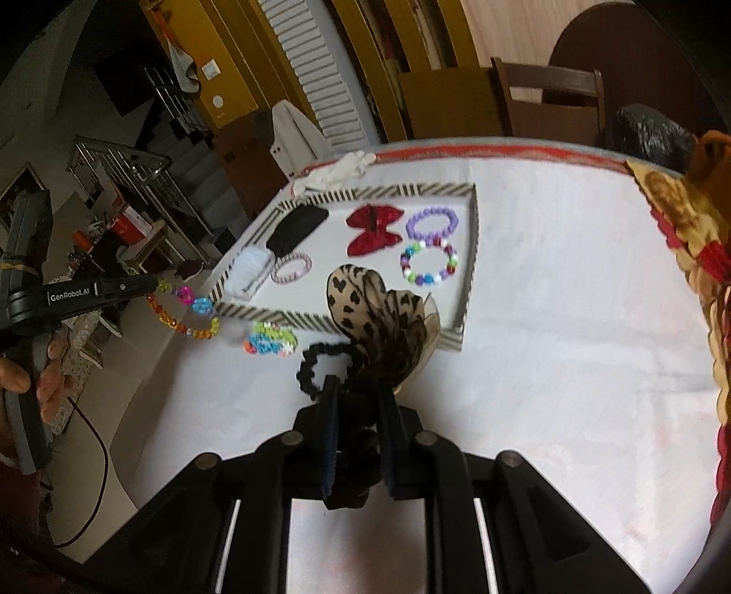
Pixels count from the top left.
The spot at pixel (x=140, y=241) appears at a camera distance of 2108mm.
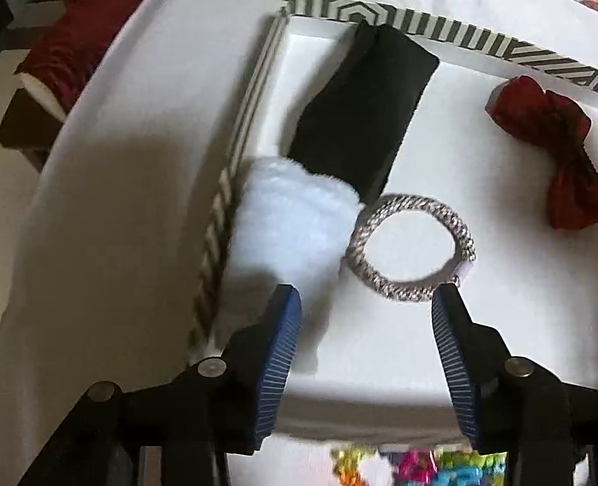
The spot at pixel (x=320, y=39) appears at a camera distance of 225mm.
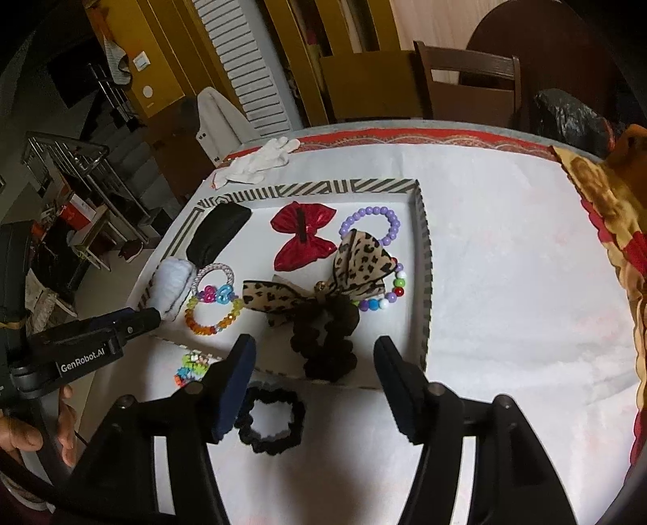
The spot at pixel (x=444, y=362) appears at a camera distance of 177mm.
